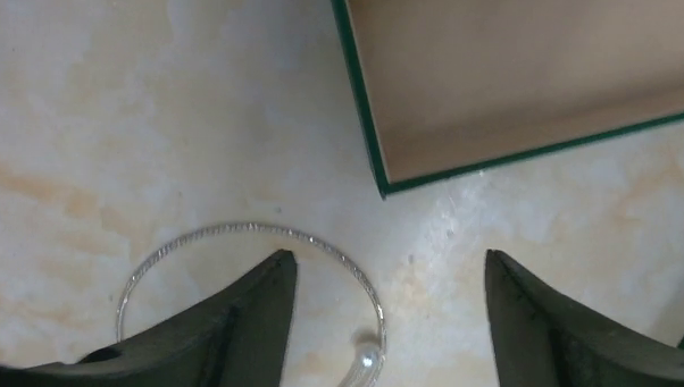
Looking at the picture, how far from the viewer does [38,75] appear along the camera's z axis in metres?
0.173

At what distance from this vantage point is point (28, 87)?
0.175 m

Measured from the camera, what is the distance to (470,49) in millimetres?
175

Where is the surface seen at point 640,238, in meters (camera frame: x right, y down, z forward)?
(0.133, 0.020, 0.206)

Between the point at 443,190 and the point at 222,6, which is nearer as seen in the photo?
the point at 222,6

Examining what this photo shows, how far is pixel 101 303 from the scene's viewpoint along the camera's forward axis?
0.675ft

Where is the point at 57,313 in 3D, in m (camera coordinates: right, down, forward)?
(-0.114, 0.048, 0.207)

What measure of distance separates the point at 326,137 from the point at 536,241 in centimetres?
10.0

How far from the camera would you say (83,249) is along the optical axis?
19.7 centimetres

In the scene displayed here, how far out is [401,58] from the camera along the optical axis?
0.175 m

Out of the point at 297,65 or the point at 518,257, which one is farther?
the point at 518,257

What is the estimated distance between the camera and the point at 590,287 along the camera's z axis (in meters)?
0.214

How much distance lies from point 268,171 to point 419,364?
114 mm

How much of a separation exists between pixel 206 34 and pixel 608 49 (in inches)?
5.74

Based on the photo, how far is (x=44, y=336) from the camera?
0.210 metres

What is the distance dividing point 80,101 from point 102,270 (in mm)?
66

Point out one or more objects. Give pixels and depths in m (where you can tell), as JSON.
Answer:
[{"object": "small white pearl", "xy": [367, 355], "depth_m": 0.216}, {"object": "tray", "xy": [558, 39], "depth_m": 0.174}, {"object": "thin silvery wire bangle", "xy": [252, 226]}]

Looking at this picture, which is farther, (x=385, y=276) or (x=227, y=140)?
(x=385, y=276)
